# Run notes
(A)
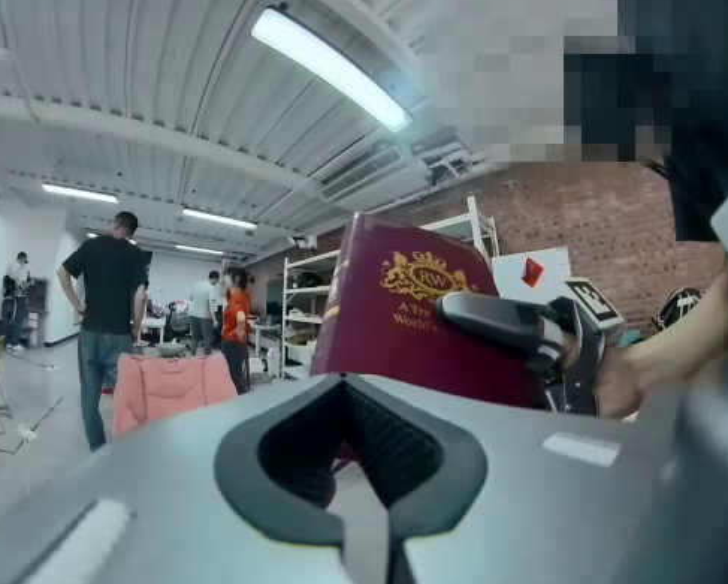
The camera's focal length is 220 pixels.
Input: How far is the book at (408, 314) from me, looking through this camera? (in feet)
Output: The camera sees the book at (408, 314) at a depth of 0.6 feet.
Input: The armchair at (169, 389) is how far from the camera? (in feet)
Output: The estimated depth of the armchair at (169, 389) from the camera is 3.1 feet.
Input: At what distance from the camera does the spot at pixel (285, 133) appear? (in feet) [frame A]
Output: The spot at pixel (285, 133) sits 6.2 feet from the camera.
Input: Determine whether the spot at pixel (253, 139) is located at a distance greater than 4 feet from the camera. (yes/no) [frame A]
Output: yes
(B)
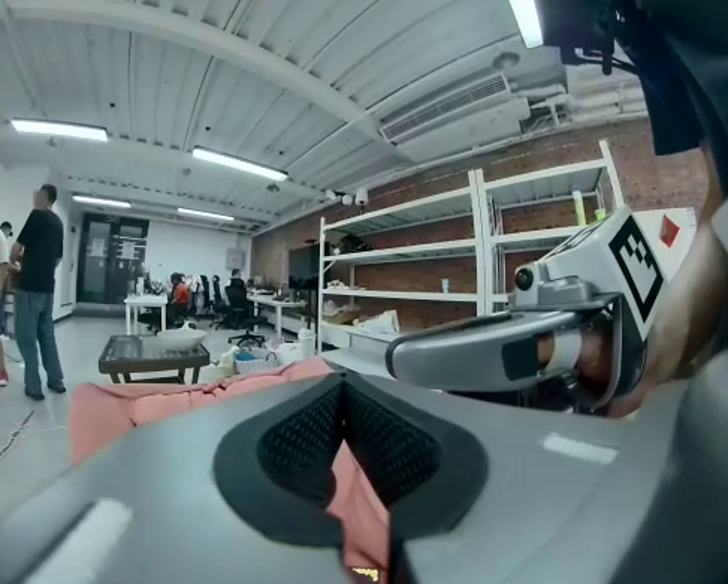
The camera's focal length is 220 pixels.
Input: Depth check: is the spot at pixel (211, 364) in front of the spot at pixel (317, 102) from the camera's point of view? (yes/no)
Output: no
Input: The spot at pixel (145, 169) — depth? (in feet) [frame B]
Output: The z-distance from the camera to the spot at pixel (145, 169) is 8.1 feet.
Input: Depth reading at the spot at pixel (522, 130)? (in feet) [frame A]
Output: The distance between the lens and the spot at pixel (522, 130) is 5.5 feet.
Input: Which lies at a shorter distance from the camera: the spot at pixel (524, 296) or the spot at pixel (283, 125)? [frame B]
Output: Weighing the spot at pixel (524, 296) against the spot at pixel (283, 125) for camera distance, the nearer is the spot at pixel (524, 296).
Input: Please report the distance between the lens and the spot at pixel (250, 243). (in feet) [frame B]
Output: The distance from the camera to the spot at pixel (250, 243) is 19.2 feet.
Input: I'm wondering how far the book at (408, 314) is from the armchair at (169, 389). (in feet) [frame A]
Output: distance from the armchair at (169, 389) to the book at (408, 314) is roughly 4.7 feet
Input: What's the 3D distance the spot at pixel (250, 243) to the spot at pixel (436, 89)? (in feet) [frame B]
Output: Straight-line distance, the spot at pixel (250, 243) to the spot at pixel (436, 89): 19.2 feet.
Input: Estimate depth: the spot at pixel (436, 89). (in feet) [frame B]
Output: From where the picture was taken, the spot at pixel (436, 89) is about 5.1 feet away.
